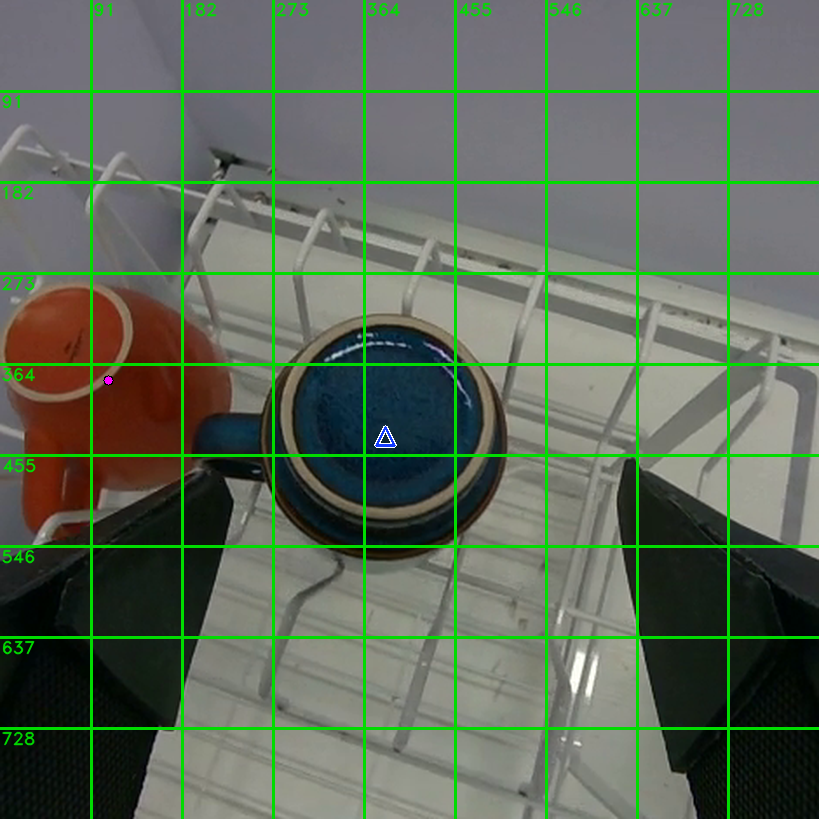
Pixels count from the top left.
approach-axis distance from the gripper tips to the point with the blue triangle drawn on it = 19 mm.
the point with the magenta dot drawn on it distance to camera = 186 mm.
